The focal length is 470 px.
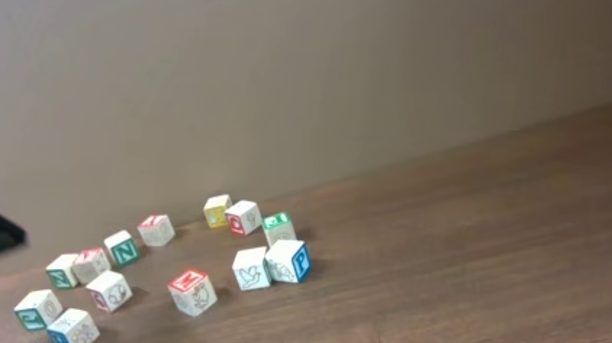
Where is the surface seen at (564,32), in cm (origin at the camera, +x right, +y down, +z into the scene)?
(32.1, -17.2, 61.0)

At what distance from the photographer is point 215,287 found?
0.469 m

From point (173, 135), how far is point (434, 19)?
350 mm

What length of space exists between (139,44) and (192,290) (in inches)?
11.85

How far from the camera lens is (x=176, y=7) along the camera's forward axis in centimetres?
54.1

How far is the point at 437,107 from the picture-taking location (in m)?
0.626

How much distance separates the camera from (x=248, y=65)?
0.576m

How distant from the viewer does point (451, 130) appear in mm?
641

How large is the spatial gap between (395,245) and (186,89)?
312 mm

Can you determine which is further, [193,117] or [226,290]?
[193,117]

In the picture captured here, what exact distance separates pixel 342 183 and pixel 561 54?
32.1 cm

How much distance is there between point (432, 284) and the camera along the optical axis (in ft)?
1.294

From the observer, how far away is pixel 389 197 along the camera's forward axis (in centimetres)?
55.6

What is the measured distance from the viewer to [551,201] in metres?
0.466

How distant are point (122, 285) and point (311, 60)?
0.340m

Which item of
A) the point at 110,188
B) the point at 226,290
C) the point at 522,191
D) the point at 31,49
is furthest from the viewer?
the point at 110,188

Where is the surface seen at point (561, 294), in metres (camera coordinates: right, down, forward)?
(0.188, 0.091, 0.348)

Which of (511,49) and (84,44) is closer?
(84,44)

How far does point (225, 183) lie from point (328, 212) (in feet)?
0.502

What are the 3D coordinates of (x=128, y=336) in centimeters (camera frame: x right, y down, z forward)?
(-16.8, 15.6, 42.6)

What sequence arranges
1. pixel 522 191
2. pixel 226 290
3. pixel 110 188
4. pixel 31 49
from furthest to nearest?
pixel 110 188, pixel 31 49, pixel 522 191, pixel 226 290

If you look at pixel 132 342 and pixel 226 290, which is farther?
pixel 226 290

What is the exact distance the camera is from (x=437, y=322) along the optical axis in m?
0.352
